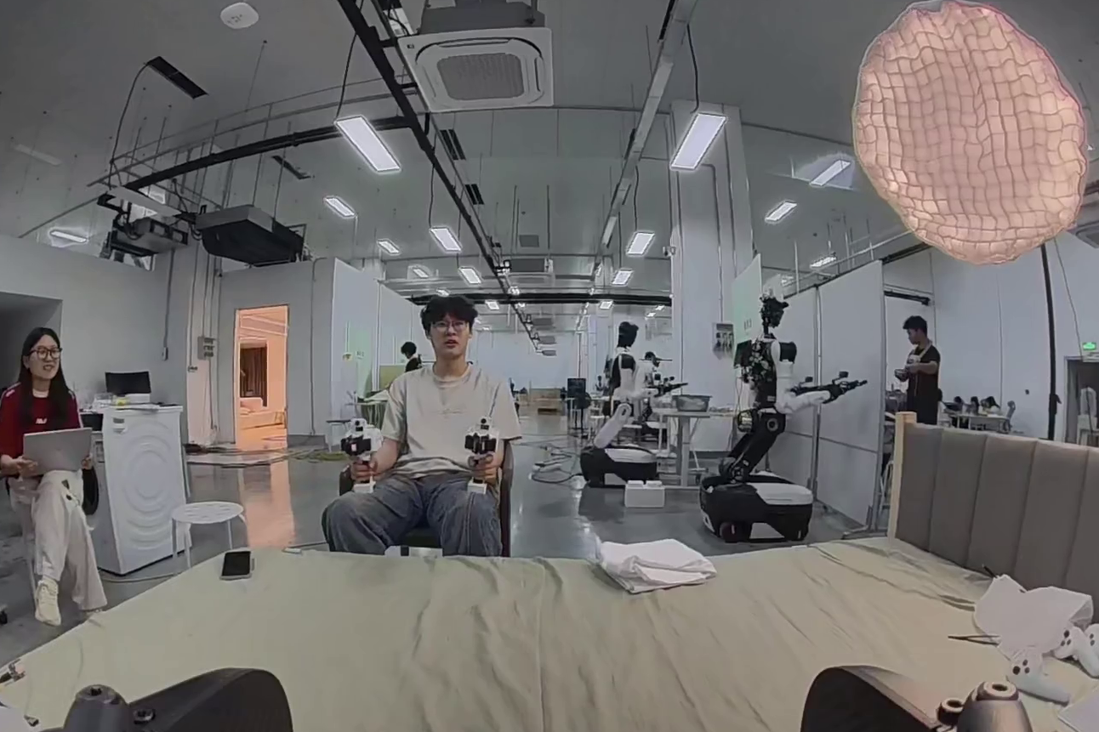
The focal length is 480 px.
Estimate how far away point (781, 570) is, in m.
1.077
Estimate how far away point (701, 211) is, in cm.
599.5
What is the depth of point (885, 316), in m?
2.488
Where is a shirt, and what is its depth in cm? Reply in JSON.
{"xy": [435, 411], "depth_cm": 155.2}
